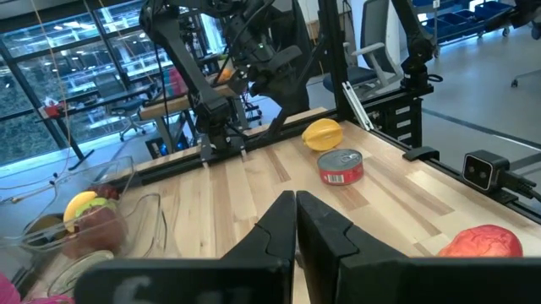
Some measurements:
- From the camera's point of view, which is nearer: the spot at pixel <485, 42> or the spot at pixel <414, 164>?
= spot at pixel <414, 164>
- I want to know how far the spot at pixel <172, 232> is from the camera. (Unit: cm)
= 50.5
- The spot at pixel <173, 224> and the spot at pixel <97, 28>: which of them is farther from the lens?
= spot at pixel <97, 28>
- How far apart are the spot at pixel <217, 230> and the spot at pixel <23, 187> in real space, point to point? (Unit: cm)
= 460.5
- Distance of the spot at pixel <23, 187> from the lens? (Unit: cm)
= 368.2
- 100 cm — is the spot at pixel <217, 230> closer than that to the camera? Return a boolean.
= True
